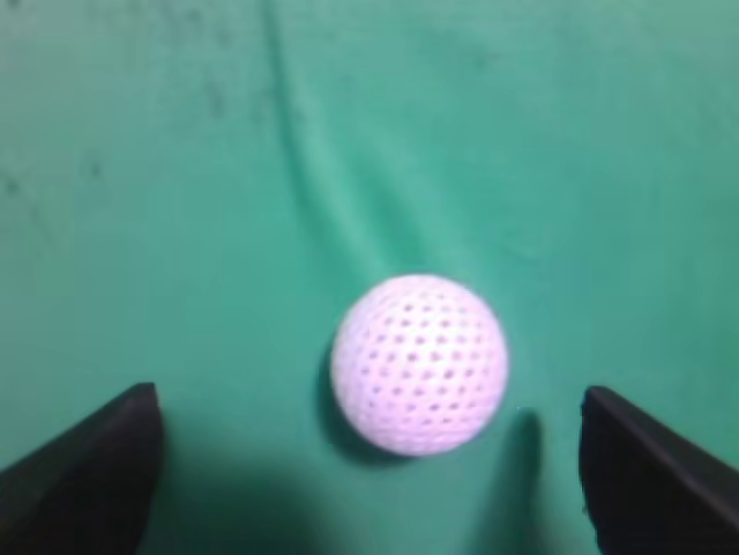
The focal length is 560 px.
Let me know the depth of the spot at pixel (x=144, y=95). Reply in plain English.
The picture puts the spot at pixel (x=144, y=95) at a depth of 141 mm.
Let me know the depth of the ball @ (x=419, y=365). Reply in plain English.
The picture puts the ball @ (x=419, y=365) at a depth of 116 mm.
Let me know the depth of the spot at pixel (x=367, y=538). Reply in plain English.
The picture puts the spot at pixel (x=367, y=538) at a depth of 164 mm.
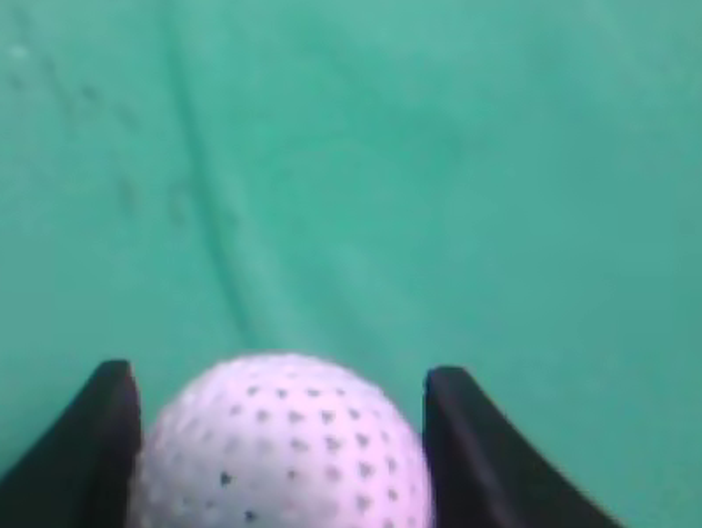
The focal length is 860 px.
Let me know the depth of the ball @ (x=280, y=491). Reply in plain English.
The picture puts the ball @ (x=280, y=491) at a depth of 105 mm.
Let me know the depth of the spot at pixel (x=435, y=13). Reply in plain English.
The picture puts the spot at pixel (x=435, y=13) at a depth of 154 mm.
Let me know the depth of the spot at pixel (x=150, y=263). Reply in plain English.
The picture puts the spot at pixel (x=150, y=263) at a depth of 169 mm.
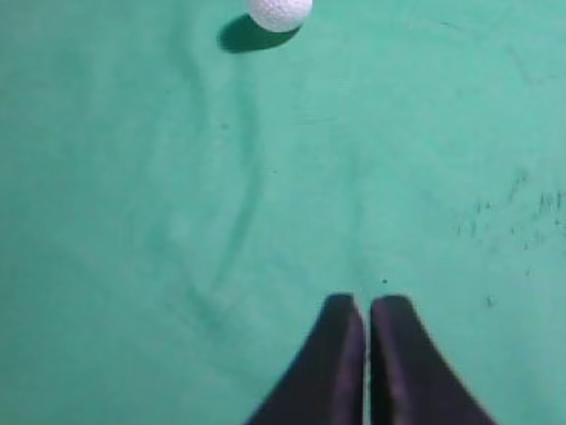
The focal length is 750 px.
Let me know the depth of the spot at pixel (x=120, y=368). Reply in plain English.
The picture puts the spot at pixel (x=120, y=368) at a depth of 353 mm.
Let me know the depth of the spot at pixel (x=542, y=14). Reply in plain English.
The picture puts the spot at pixel (x=542, y=14) at a depth of 410 mm.
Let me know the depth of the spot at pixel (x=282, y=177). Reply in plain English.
The picture puts the spot at pixel (x=282, y=177) at a depth of 392 mm.
